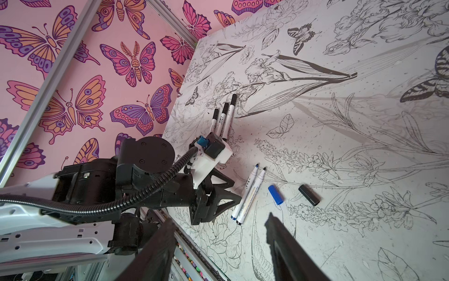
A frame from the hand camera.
Q1. The black pen cap near (306, 192) sits toward which compass direction, east or west, if this photo was taken with the camera level and looking north?
A1. east

Q2. For a narrow frame that holds only half the photo, left or right, which half should go in so the black pen cap near (306, 192) is included?
A2. right

Q3. Suppose the picture were reflected as in a mirror. Where would the blue cap near (276, 196) sit relative to the gripper, right or left?
A3. left

